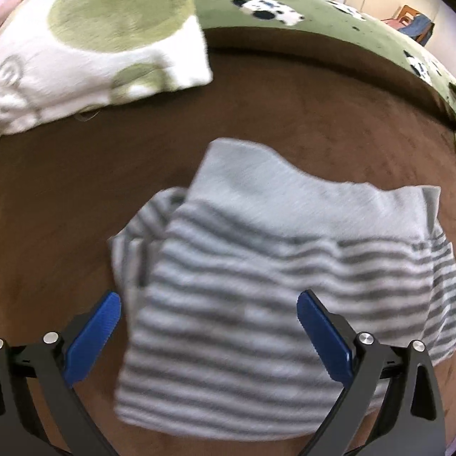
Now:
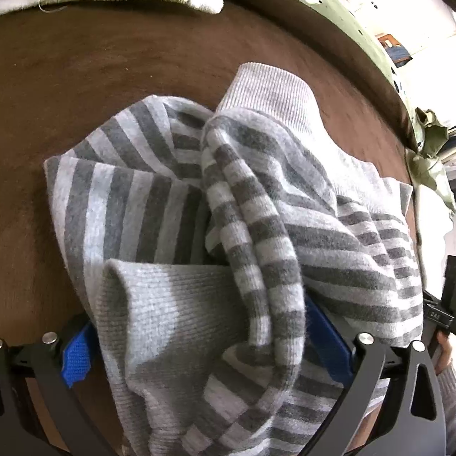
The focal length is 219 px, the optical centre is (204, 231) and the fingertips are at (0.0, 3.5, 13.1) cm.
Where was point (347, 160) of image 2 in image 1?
[329, 191]
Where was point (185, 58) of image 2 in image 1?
[187, 144]
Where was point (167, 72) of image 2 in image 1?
[176, 160]
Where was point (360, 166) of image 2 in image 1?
[349, 191]
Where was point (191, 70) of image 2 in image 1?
[192, 154]
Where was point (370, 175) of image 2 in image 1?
[361, 198]
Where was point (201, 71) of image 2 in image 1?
[199, 151]
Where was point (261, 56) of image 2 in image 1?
[258, 107]
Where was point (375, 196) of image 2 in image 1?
[360, 220]
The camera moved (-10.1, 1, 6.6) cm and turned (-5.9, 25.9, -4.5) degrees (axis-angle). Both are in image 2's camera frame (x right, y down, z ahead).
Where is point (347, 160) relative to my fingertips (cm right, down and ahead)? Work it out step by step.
In image 1: (329, 191)
Lens distortion: too large to triangulate
Depth by eye ≈ 17.5 cm
Right of the camera ≈ 14.2 cm
Down from the camera ≈ -7.1 cm
From the fingertips = (right, down, depth) - fingertips = (14.2, -7.1, 17.5) - (0.0, 3.5, 13.1) = (14.2, -10.6, 4.4) cm
If I closed now, would that point be between the fingertips? no
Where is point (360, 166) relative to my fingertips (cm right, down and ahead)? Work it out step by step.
In image 1: (349, 191)
Lens distortion: too large to triangulate
Depth by eye ≈ 18.3 cm
Right of the camera ≈ 16.7 cm
Down from the camera ≈ -7.0 cm
From the fingertips = (right, down, depth) - fingertips = (16.7, -7.0, 18.3) - (0.0, 3.5, 13.1) = (16.7, -10.5, 5.2) cm
If I closed now, would that point be between the fingertips? no
